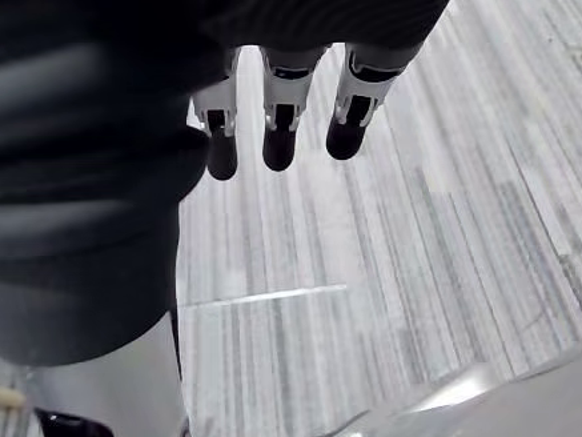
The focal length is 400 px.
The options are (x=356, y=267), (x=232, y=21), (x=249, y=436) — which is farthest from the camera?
(x=356, y=267)

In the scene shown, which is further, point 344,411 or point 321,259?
point 321,259

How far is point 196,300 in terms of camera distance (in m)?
0.691

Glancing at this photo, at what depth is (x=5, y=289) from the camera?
53mm

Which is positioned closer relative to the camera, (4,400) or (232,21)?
(232,21)

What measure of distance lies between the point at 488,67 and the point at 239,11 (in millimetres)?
936

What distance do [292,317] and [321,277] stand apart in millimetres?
83

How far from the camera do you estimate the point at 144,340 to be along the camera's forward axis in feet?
0.218

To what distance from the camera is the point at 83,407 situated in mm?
63

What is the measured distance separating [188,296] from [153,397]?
65.3cm

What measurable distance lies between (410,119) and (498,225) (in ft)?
0.873

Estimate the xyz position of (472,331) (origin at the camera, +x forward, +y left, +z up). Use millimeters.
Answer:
(625, -269, -168)

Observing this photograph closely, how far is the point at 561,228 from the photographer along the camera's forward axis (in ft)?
2.233

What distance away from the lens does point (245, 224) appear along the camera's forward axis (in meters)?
0.751

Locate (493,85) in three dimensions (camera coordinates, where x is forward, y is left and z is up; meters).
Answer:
(0.830, -0.405, 0.267)

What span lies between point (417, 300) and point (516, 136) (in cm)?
37.5

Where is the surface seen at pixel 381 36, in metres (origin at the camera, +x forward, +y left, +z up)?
(0.092, -0.020, 0.041)

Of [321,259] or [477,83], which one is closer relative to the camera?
[321,259]

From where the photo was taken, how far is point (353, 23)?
0.083 meters

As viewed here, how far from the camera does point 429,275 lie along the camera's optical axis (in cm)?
67.1

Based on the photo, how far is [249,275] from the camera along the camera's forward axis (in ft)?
2.306

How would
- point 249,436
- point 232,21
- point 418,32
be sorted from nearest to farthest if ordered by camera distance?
point 232,21
point 418,32
point 249,436

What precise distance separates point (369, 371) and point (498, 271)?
0.261m
